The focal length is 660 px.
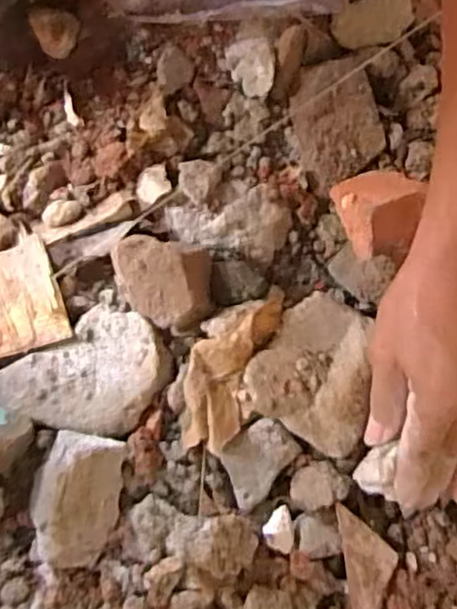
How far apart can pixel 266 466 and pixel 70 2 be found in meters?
0.342

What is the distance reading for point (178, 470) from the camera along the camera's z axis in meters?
0.420

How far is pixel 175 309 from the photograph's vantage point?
416mm

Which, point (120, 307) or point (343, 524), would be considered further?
point (120, 307)

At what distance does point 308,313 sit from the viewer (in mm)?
401

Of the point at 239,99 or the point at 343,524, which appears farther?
the point at 239,99

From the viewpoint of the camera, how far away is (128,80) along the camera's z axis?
0.450m

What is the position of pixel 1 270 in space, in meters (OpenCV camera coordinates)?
(-0.148, -0.023, 0.431)

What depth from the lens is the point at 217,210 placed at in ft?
1.429

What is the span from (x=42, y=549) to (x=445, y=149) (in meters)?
0.321

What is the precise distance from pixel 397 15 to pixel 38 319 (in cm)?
31.9

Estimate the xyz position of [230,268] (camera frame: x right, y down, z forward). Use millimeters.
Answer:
(1, -23, 422)

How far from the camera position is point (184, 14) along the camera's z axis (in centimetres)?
44.3

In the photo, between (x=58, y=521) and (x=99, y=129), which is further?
(x=99, y=129)

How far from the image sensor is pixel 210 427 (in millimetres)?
402

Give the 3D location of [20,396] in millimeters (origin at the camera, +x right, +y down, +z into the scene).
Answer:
(-129, 56, 420)

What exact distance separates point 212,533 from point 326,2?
34.1cm

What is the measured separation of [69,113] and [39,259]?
10.1cm

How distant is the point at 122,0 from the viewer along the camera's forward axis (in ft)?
1.427

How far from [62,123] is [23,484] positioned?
0.237 meters

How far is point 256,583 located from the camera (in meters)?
0.404
